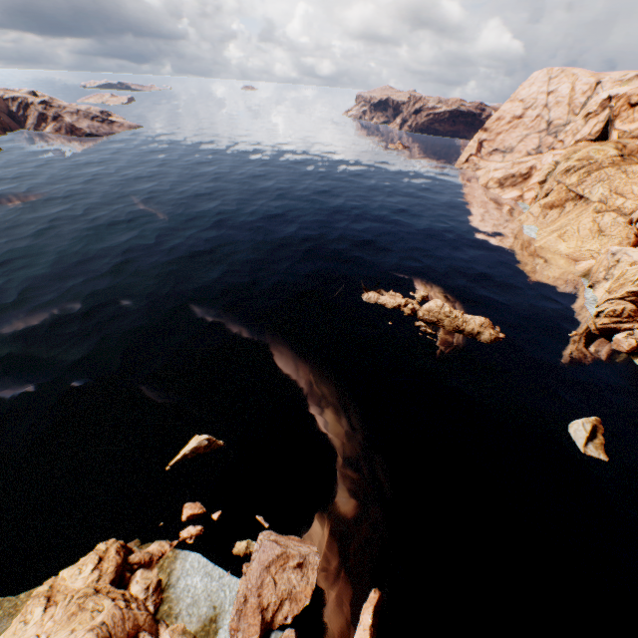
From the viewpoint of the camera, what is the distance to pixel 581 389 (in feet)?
109

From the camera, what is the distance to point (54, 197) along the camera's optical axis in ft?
214

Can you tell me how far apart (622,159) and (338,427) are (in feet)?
250

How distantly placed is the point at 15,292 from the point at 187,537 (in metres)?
39.4

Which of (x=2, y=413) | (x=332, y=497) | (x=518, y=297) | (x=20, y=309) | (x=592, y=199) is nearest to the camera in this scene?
(x=332, y=497)

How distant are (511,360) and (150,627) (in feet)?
124

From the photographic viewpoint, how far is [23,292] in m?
40.2

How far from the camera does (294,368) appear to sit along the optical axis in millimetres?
33000

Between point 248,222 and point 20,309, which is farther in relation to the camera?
point 248,222

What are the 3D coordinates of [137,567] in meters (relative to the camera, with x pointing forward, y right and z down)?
(18.91, -10.78, 14.74)

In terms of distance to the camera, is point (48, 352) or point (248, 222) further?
point (248, 222)

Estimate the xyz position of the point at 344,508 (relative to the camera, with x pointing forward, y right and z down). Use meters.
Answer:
(22.84, 1.82, 13.60)

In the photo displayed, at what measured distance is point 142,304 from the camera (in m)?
39.7

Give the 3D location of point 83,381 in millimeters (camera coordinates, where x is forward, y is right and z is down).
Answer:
(30125, -22264, 5884)

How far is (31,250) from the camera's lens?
4828 cm

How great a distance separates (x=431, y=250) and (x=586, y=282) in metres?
24.2

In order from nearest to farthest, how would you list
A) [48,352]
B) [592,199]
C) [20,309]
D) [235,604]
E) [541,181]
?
[235,604]
[48,352]
[20,309]
[592,199]
[541,181]

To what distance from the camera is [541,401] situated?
31547 millimetres

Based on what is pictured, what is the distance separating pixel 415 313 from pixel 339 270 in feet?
45.7

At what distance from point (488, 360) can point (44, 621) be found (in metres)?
39.5

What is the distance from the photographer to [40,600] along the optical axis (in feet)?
54.1

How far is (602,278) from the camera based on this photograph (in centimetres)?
4725

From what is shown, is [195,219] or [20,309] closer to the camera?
[20,309]
